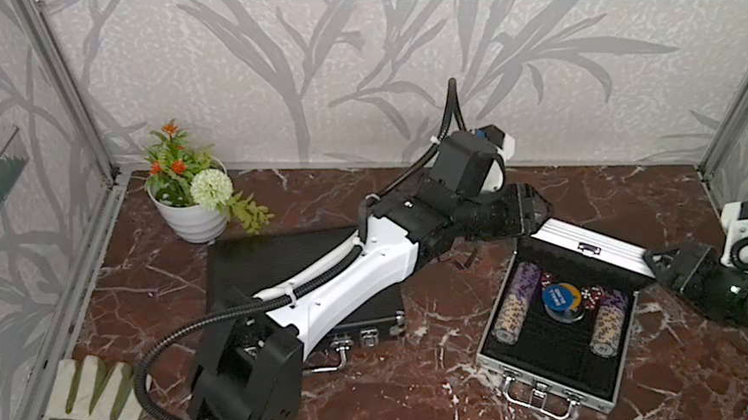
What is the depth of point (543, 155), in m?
1.265
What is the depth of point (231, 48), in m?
1.067
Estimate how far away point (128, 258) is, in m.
1.102
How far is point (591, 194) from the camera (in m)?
1.190
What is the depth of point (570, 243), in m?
0.847
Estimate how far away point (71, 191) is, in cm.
115.5
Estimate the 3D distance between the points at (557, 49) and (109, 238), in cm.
85.2
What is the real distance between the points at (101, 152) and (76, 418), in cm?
52.8
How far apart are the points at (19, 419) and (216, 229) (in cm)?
41.3
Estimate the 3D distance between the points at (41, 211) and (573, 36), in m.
0.940
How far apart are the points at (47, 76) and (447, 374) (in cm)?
81.9
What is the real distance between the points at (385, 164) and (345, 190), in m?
0.108
